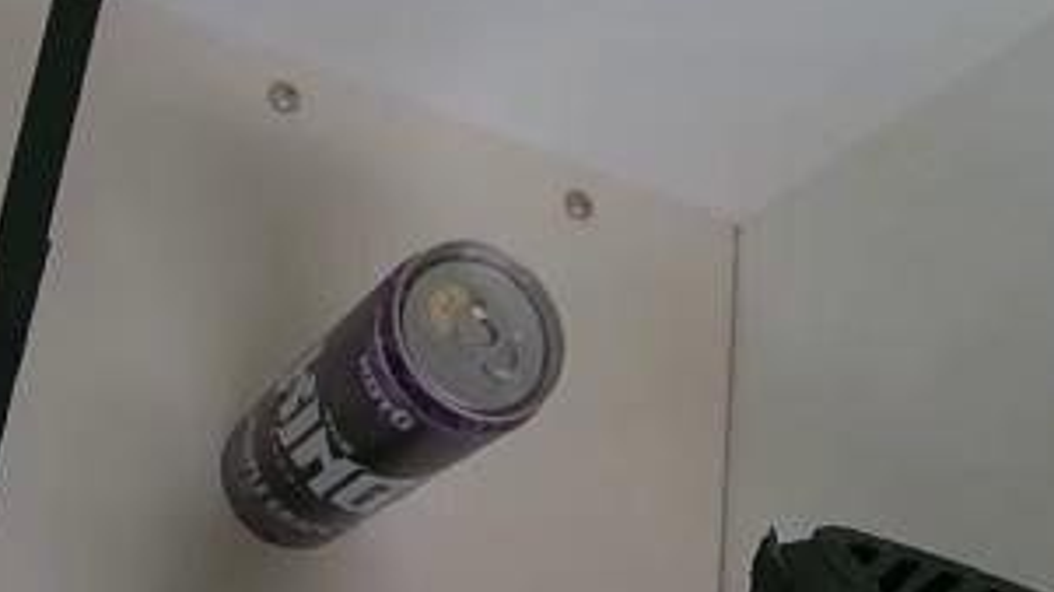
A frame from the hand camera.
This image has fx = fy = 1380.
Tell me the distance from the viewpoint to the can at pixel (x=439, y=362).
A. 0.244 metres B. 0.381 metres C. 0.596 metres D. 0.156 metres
B. 0.381 metres
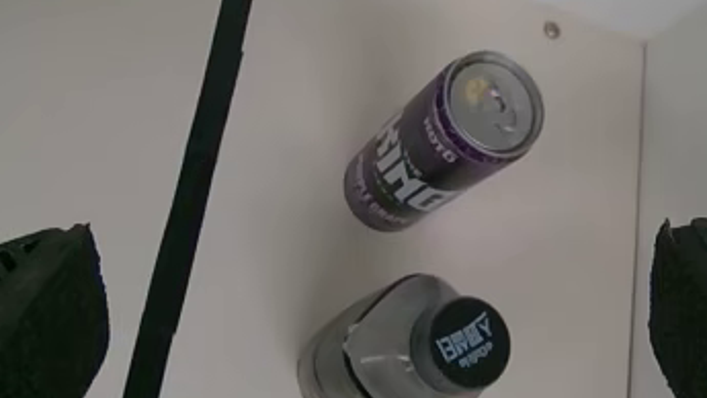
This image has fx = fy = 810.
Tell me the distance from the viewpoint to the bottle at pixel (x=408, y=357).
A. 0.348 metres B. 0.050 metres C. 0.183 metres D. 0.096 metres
A. 0.348 metres
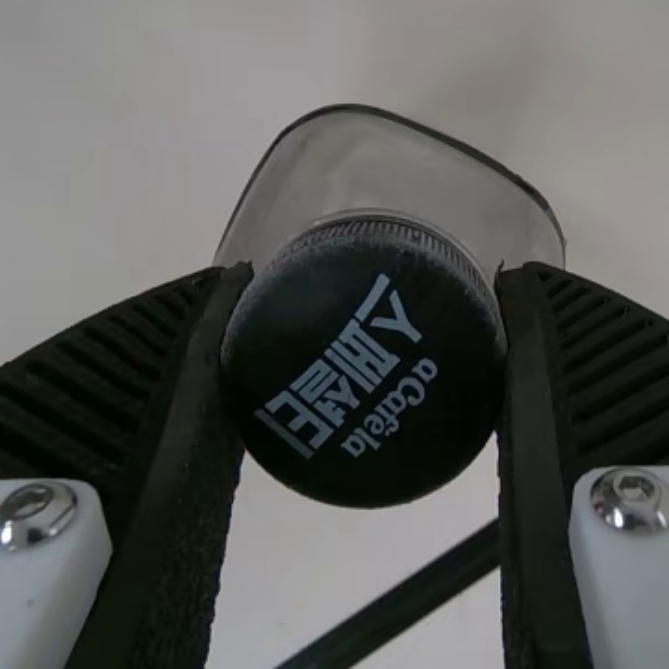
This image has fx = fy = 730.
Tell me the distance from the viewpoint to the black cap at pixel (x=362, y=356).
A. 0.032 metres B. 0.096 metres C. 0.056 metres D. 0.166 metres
B. 0.096 metres
